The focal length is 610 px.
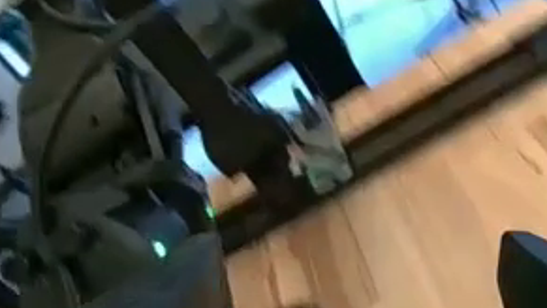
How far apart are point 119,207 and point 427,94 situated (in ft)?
1.727

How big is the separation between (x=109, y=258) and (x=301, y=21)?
781 millimetres

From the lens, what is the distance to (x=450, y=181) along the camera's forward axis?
63.7 centimetres

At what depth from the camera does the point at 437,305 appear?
0.534 metres

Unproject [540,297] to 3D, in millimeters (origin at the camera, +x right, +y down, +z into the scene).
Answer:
(40, 21, 88)

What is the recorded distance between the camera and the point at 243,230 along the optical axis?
0.747m

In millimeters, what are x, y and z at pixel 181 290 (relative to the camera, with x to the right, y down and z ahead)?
(-12, 18, 81)

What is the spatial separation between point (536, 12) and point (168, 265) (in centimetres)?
76.4

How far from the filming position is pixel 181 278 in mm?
84

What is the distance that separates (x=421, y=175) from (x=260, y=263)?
0.210m

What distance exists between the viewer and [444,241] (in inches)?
22.91

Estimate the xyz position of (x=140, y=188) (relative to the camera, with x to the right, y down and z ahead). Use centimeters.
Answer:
(-6.6, 1.7, 31.1)

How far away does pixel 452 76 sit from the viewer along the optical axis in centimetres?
74.5

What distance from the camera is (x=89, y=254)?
27.1cm

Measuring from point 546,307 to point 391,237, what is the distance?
547mm

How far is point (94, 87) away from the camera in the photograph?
0.327m

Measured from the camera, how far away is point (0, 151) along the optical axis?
3377 mm

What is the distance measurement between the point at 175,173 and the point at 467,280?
0.325 m
